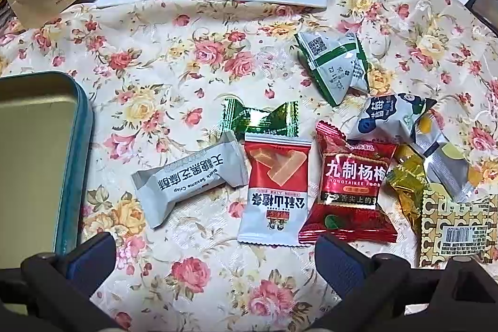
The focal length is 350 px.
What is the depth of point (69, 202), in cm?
22.6
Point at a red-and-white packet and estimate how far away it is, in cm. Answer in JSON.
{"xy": [276, 191], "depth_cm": 23.2}
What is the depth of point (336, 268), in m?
0.11
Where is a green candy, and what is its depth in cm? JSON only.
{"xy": [259, 120], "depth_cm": 25.0}
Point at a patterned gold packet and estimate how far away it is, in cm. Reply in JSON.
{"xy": [460, 224], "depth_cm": 19.8}
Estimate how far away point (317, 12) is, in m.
0.30
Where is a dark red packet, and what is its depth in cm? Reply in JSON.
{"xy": [351, 186], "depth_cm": 21.3}
